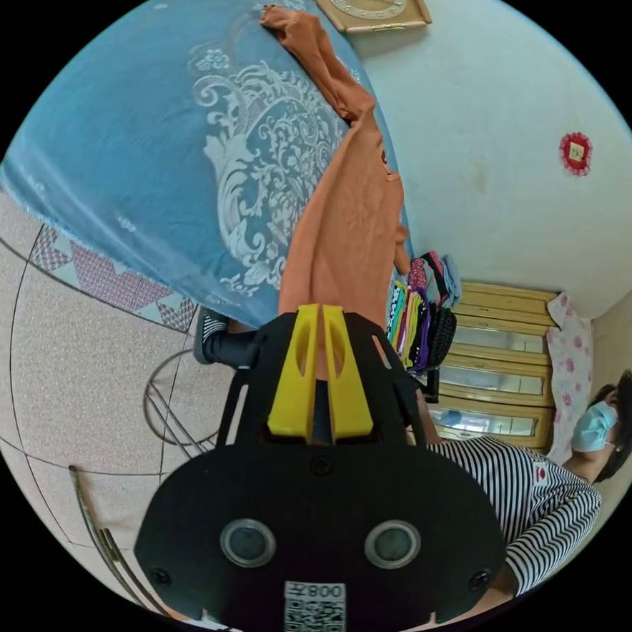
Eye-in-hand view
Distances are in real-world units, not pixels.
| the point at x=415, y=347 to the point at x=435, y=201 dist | 103 centimeters |
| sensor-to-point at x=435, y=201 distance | 112 centimeters |
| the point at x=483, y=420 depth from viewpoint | 138 centimeters |
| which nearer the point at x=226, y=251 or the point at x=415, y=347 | the point at x=226, y=251 |
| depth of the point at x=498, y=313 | 154 centimeters |
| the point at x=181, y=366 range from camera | 78 centimeters |
